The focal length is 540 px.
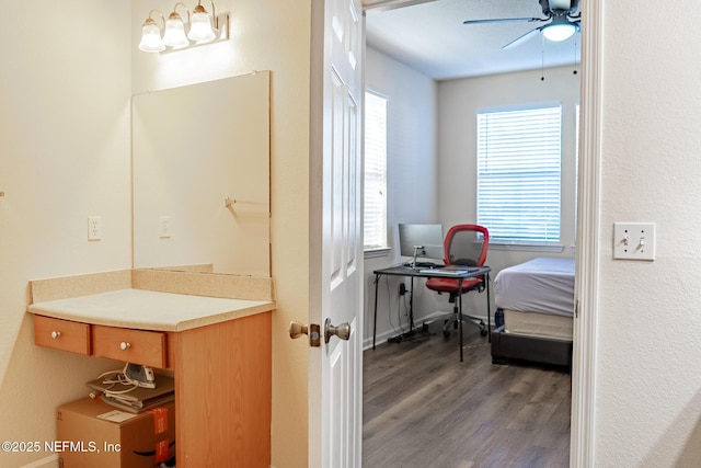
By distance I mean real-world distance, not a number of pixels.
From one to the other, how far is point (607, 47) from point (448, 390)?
2626mm

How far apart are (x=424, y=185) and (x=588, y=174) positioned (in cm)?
417

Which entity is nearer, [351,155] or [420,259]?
[351,155]

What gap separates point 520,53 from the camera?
501 centimetres

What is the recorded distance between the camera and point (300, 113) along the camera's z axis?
7.48 ft

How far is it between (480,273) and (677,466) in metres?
3.12

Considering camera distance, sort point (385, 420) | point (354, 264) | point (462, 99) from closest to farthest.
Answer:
point (354, 264)
point (385, 420)
point (462, 99)

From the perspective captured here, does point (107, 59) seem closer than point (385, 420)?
Yes

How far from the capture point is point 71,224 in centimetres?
250

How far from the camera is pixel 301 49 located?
2.27 metres

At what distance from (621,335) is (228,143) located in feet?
5.86

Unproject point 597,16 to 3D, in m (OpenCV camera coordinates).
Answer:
(0.77, -0.67, 1.67)

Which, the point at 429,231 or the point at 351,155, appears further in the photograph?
the point at 429,231

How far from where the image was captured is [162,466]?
226 centimetres

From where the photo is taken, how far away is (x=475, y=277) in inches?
205

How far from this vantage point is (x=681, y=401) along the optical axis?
5.33 ft

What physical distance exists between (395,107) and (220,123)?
3.01 m

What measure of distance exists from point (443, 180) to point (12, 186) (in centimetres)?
464

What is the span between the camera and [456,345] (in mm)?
4969

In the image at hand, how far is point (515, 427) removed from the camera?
3.06m

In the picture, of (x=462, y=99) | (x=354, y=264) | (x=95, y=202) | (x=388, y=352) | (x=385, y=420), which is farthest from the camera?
(x=462, y=99)

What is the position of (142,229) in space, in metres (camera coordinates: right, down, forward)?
(-1.06, -0.02, 2.75)

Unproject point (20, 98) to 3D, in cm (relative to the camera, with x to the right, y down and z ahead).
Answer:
(-140, -57, 227)
